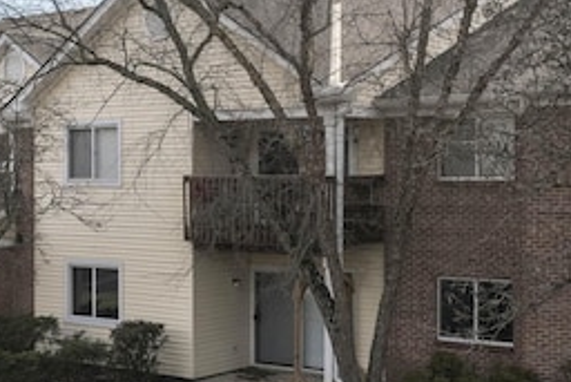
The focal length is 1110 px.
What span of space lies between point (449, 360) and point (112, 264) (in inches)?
307

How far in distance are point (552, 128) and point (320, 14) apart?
37.8 feet

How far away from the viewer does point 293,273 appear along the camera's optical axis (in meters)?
18.9

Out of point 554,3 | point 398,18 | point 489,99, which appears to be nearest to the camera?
point 554,3

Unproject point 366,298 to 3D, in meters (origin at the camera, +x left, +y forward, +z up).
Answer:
(-1.49, 20.82, -1.98)

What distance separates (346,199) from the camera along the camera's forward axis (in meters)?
19.8

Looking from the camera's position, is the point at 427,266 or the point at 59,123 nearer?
the point at 427,266

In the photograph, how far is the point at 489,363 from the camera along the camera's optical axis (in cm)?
1894

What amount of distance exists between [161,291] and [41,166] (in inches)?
164

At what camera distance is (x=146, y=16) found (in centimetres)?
2229

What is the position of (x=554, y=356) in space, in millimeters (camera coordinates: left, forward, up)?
(-4278, 18260, -2645)

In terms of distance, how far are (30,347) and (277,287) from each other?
206 inches

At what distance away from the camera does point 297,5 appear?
18964 millimetres

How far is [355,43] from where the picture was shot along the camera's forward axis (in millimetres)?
20704

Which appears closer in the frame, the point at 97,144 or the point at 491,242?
the point at 491,242

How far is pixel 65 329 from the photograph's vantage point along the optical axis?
77.3 ft

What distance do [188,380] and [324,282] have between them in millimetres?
4388

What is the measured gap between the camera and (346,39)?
70.5 feet

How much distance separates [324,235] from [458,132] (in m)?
2.53

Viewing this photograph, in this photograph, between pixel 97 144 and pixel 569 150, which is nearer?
pixel 569 150

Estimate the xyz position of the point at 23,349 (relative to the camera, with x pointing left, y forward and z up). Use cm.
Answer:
(534, 2232, -323)

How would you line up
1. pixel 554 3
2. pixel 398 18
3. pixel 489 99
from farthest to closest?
pixel 398 18 → pixel 489 99 → pixel 554 3

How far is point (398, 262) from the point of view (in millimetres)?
17326
